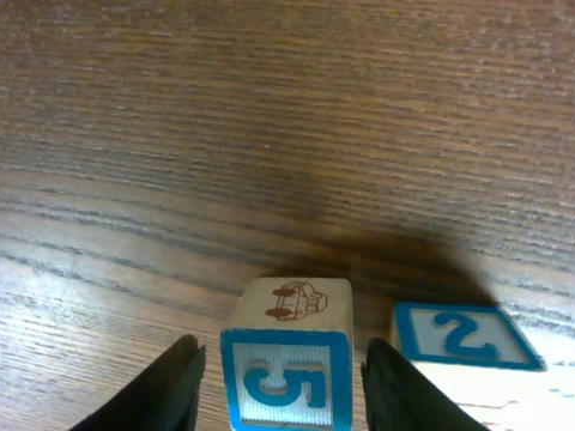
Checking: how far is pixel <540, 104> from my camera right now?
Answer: 0.096 m.
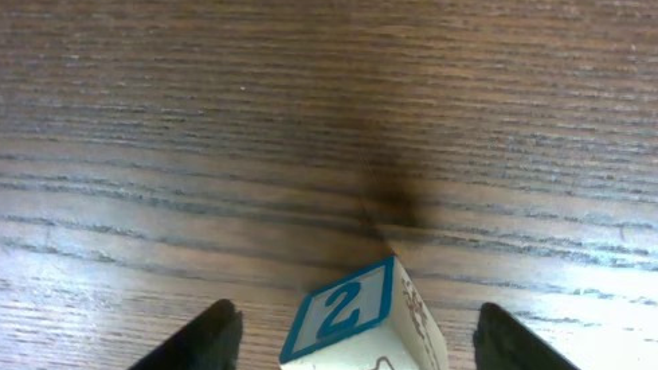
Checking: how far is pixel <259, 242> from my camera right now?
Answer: 0.124 m.
